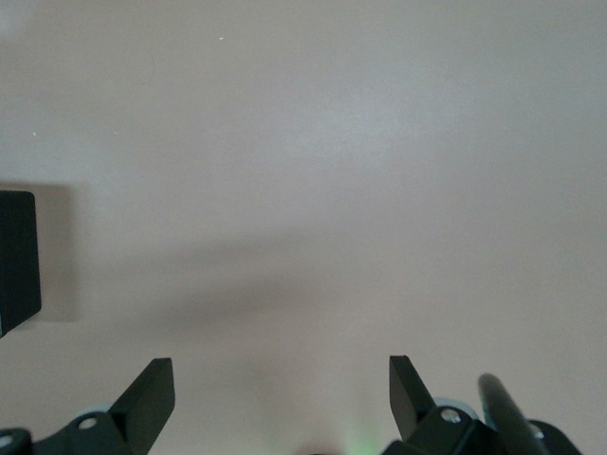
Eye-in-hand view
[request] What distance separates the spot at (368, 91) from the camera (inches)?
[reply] 24.5 in.
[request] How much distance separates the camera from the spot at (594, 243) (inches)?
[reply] 25.8 in.
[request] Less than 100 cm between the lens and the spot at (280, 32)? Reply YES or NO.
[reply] YES.
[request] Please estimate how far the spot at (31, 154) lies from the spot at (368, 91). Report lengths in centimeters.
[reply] 59.9 cm.
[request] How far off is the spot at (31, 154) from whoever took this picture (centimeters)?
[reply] 64.1 cm.
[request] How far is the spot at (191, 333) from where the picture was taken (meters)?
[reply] 0.687 m.
